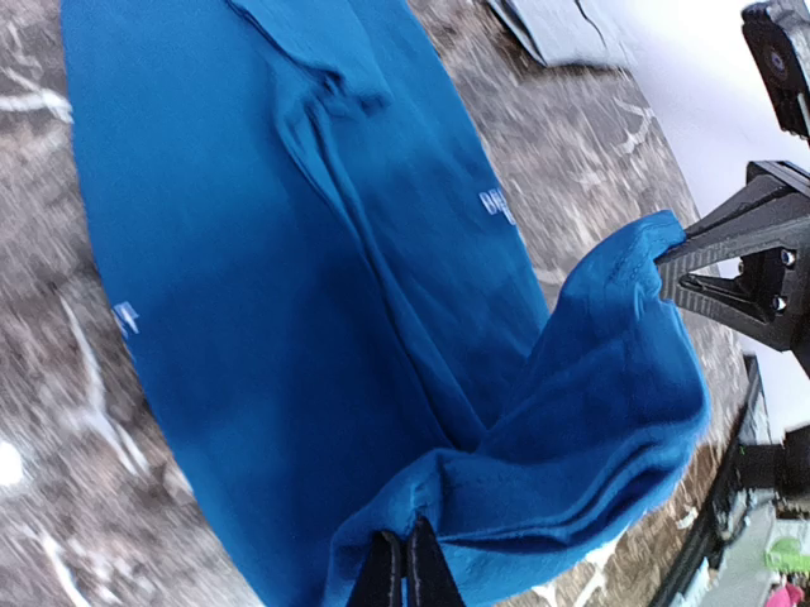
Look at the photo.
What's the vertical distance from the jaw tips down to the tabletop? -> 92mm
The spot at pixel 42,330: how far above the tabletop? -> 0mm
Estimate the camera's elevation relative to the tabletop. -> 178mm
